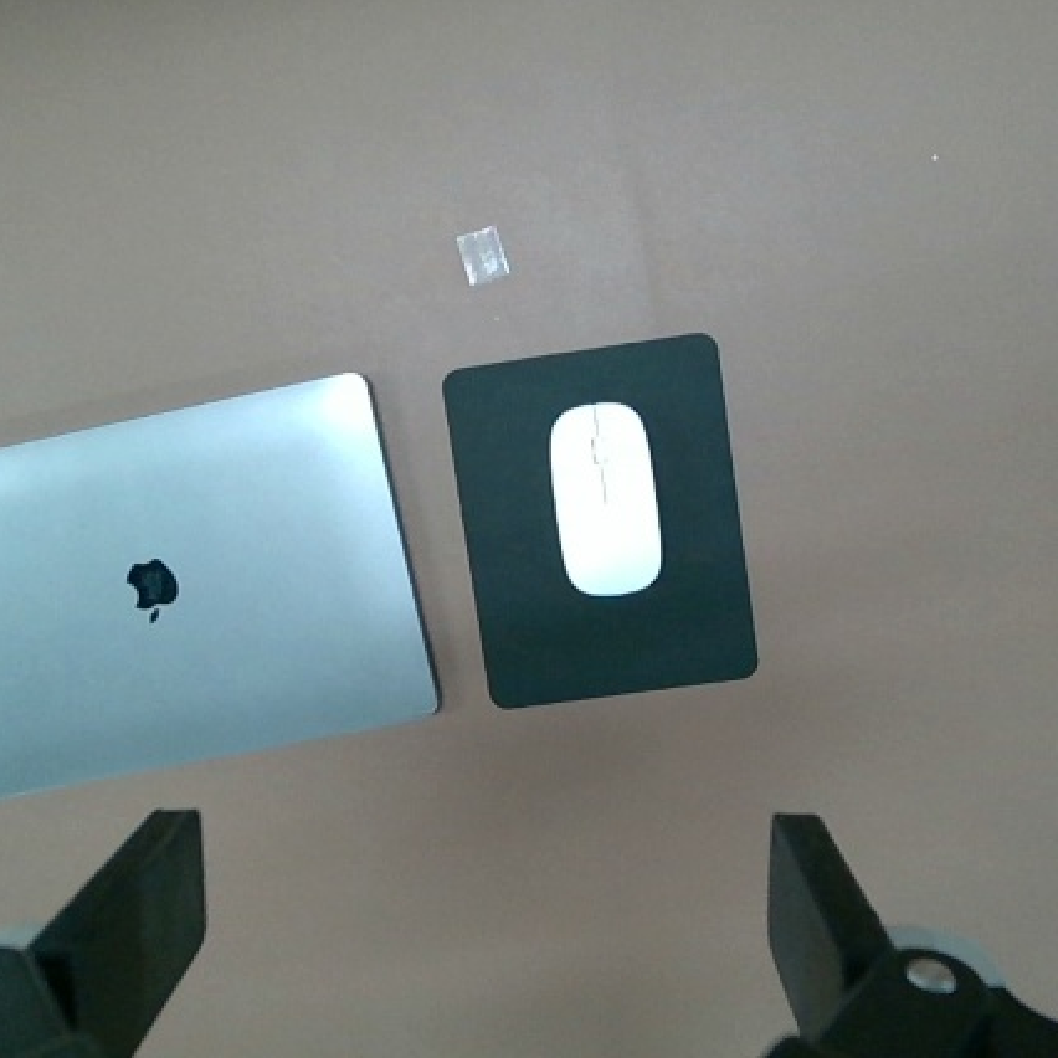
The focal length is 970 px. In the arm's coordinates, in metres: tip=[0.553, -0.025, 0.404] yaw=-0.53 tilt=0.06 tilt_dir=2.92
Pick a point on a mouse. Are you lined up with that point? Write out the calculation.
Mouse: pixel (604, 485)
Going straight down, the gripper lands at: (573, 503)
Error right in the image ~ 0.019 m
Error up in the image ~ 0.010 m
Image right, in the arm's axes = (cos(yaw), sin(yaw)) = (cos(-0.53), sin(-0.53)) = (0.863, -0.506)
Image up, in the arm's axes = (-sin(yaw), cos(yaw)) = (0.506, 0.863)
Move = error right * image right + error up * image up = 0.019 * (0.863, -0.506) + 0.010 * (0.506, 0.863) = (0.021, -0.001) m
Target = tip + move = (0.553, -0.025) + (0.021, -0.001) = (0.574, -0.026) m
Distance to move = sqrt(0.021**2 + (-0.001)**2) = 0.021 m
Lined up (within 0.02 m)? 0.021 >= 0.02, so no
